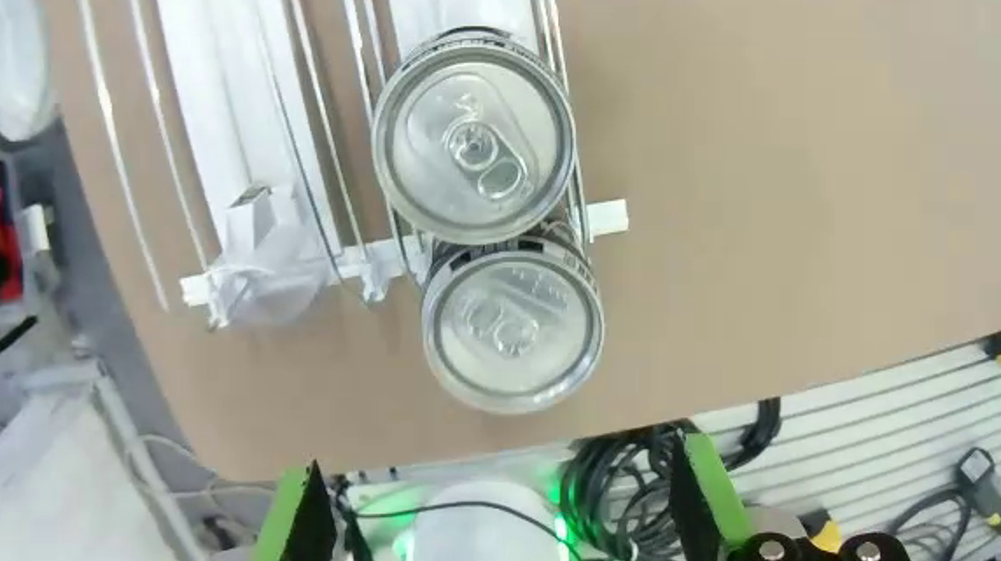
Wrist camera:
Jaw opening for the silver-topped can seen at (473, 126)?
[1] 5.5 centimetres
[2] 10.2 centimetres
[1] 5.5 centimetres
